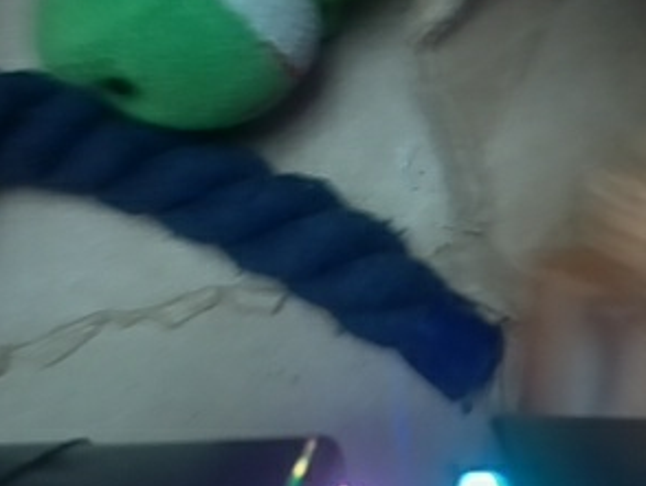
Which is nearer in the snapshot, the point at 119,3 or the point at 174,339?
the point at 119,3

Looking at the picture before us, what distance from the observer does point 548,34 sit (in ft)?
0.35

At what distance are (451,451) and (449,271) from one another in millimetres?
29

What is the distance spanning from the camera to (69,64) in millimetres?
87

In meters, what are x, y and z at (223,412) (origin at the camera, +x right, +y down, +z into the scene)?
(-0.016, 0.027, 0.117)

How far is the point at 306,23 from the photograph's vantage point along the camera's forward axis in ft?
0.31

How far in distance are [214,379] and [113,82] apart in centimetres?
5.1

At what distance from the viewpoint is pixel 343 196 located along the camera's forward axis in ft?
0.38

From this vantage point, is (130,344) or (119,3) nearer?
(119,3)

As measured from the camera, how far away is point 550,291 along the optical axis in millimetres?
112

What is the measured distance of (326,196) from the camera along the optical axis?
11.0 cm

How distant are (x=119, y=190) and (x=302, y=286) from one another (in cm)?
3.0

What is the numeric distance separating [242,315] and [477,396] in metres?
0.04

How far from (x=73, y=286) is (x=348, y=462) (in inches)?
2.05

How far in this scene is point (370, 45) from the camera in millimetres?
115

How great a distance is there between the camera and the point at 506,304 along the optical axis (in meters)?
0.11

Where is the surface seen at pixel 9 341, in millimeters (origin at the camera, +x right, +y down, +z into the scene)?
(-50, 16, 118)

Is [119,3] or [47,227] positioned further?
[47,227]

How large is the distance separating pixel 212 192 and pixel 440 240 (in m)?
0.04

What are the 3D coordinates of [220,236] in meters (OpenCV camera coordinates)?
(-0.015, -0.001, 0.108)

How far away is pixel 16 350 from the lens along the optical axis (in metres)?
0.12
